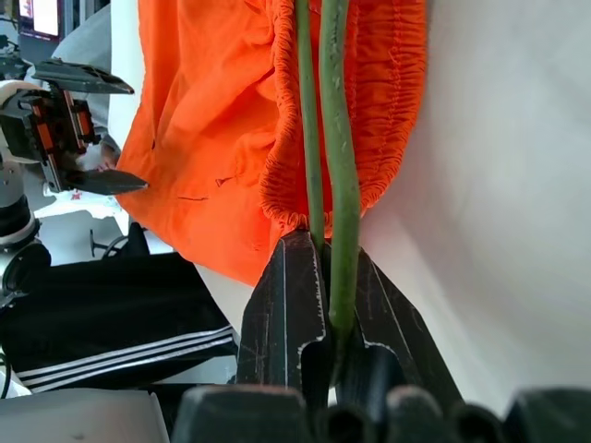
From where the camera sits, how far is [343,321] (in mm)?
63

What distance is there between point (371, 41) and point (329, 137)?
0.073m

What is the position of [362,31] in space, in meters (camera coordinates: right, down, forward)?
(0.024, -0.062, 0.120)

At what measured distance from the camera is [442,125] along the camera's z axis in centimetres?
11.8

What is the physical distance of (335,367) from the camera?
6.5 cm

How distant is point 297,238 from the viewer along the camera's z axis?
0.081m

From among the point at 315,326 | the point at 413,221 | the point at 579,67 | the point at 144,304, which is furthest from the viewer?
the point at 144,304

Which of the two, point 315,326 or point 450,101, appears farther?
point 450,101

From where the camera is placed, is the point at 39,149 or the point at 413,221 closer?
the point at 413,221

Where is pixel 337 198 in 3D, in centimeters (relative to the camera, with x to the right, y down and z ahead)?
(0.8, -0.4, 6.5)

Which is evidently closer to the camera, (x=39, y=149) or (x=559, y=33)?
(x=559, y=33)

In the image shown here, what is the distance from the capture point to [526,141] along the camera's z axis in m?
0.102

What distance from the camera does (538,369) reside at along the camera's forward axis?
10.3 centimetres

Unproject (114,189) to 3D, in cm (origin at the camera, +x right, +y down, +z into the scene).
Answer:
(-14.4, -2.5, 29.7)

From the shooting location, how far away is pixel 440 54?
118mm

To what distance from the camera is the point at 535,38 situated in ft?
0.327

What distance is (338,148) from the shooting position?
0.066m

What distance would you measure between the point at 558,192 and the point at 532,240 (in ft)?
0.048

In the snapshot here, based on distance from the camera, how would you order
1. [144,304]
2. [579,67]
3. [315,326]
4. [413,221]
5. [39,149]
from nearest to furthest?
1. [315,326]
2. [579,67]
3. [413,221]
4. [39,149]
5. [144,304]

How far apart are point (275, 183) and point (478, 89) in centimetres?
6.9

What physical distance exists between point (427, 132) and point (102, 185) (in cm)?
26.4

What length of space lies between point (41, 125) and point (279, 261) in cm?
27.5

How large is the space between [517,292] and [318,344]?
0.260ft
